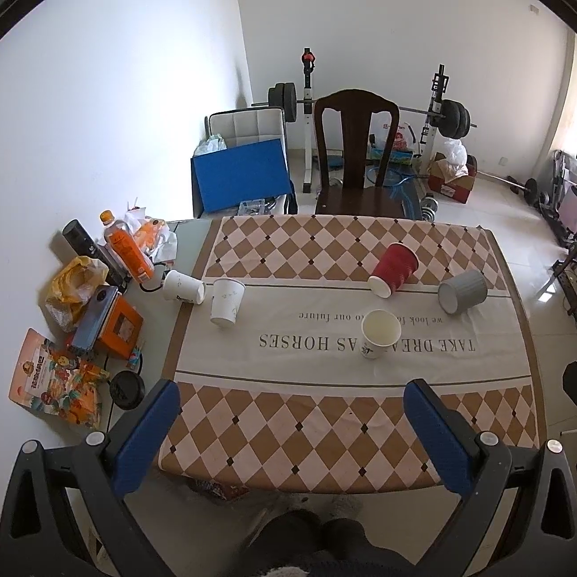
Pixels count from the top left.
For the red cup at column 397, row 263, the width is 7.3 cm.
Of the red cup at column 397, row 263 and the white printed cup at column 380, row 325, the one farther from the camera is the red cup.
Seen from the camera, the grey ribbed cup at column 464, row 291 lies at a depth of 50.8 cm.
